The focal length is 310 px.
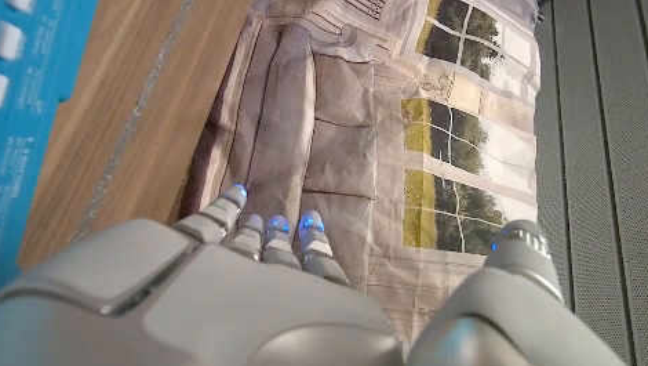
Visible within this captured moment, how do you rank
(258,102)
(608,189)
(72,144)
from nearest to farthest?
(72,144) → (258,102) → (608,189)

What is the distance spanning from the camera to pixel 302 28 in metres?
0.707

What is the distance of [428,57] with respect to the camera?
0.826 meters

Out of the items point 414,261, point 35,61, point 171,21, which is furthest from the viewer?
point 414,261

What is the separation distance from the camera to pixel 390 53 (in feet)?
2.628

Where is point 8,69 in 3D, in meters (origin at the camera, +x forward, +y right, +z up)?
(0.102, -0.106, 0.035)

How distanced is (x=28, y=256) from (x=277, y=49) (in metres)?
0.592

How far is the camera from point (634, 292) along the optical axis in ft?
3.734

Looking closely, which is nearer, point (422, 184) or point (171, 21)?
point (171, 21)

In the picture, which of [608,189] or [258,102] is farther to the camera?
[608,189]

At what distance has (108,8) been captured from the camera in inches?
8.75

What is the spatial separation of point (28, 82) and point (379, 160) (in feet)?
1.893

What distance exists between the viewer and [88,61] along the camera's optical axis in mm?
217

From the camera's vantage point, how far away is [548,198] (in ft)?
5.173

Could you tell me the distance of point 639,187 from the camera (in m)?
1.235

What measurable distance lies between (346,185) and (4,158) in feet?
1.750

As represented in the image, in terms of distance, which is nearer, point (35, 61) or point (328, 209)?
point (35, 61)

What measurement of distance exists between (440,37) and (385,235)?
1.779ft

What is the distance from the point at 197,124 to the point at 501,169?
711mm

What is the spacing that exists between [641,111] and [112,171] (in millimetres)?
1870

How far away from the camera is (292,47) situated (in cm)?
69.6

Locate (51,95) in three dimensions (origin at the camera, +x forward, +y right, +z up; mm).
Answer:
(122, -110, 32)

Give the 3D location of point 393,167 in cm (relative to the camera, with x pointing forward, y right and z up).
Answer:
(63.8, 14.4, 2.8)
